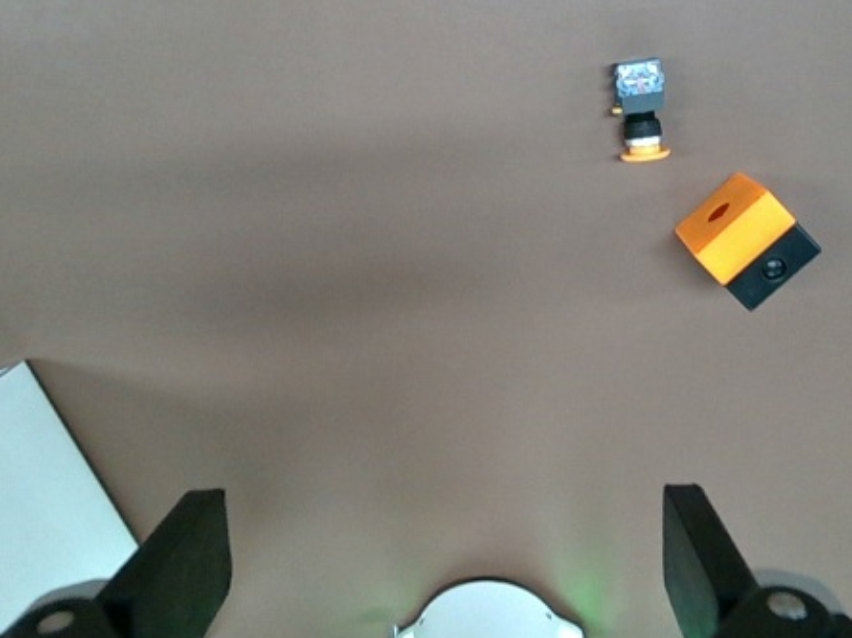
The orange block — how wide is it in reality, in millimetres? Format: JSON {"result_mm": 71}
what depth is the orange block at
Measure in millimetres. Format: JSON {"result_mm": 538}
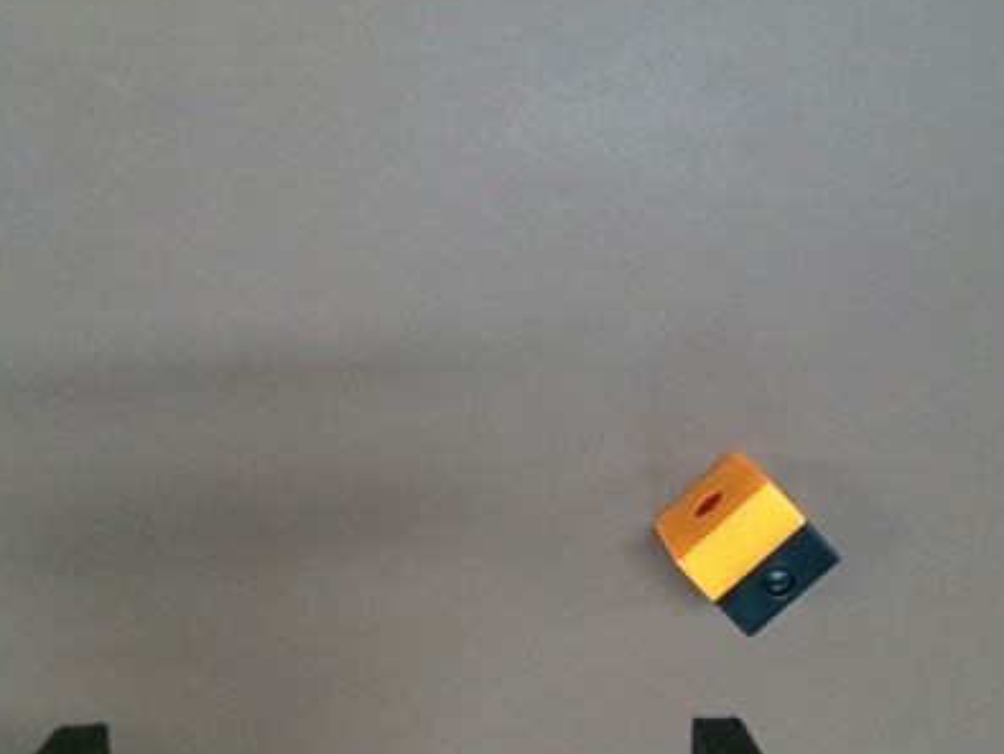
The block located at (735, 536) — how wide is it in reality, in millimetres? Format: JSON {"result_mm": 91}
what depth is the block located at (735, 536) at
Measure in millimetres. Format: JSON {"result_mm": 554}
